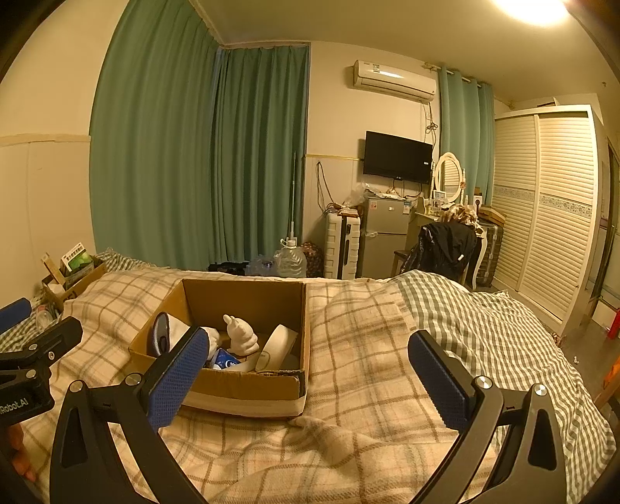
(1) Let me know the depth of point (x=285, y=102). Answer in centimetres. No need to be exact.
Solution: approximately 199 centimetres
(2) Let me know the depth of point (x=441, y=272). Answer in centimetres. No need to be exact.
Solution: approximately 129 centimetres
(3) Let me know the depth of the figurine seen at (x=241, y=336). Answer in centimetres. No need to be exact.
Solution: approximately 35 centimetres
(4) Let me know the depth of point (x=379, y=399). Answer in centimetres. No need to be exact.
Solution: approximately 24 centimetres
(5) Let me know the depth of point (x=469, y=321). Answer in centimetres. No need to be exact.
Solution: approximately 36 centimetres
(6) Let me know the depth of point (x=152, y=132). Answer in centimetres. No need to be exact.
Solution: approximately 105 centimetres
